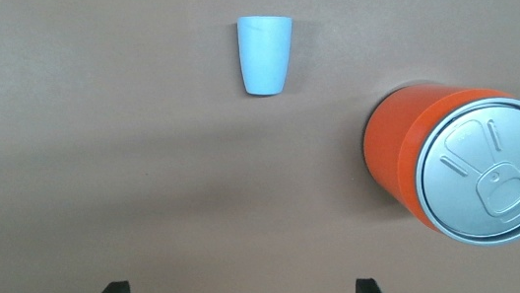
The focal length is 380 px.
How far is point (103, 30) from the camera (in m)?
0.56
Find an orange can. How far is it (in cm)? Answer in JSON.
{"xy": [474, 160], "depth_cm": 41.3}
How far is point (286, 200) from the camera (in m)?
0.61
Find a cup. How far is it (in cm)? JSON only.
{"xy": [263, 36], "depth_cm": 51.2}
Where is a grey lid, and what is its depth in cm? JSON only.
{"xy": [493, 164], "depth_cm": 41.4}
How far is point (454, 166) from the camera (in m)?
0.41
